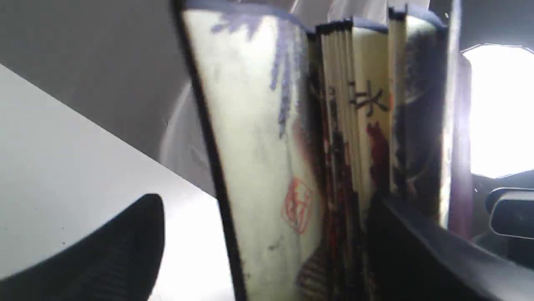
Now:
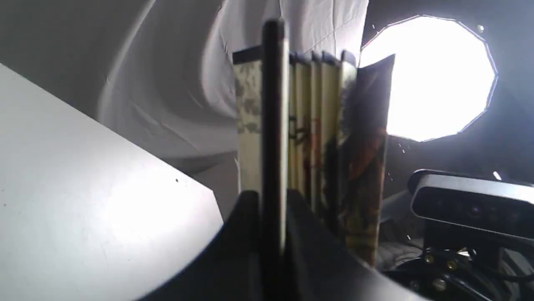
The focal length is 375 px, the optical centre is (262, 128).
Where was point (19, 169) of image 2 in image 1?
[80, 206]
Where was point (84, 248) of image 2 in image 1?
hidden
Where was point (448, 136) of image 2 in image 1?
[526, 171]
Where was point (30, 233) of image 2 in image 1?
hidden
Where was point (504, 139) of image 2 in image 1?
out of view
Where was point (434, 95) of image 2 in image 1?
[506, 128]
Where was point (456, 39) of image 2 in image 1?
[525, 67]
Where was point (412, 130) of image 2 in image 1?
[485, 166]
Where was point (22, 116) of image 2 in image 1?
[85, 155]
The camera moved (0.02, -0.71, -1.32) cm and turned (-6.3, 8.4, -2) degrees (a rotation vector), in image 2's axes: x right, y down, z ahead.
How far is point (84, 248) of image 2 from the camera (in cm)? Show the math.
In image 1: hidden, so can't triangulate
Depth by eye ≈ 29.6 cm
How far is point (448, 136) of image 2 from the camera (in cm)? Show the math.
In image 1: (526, 171)
Lens distortion: small
With the camera's turn undone = (526, 171) rotated by (6.3, -8.4, 2) degrees = (449, 135)
Shift in x = 449 - 448 = 1 px, too small to triangulate
Depth by eye ≈ 235.7 cm
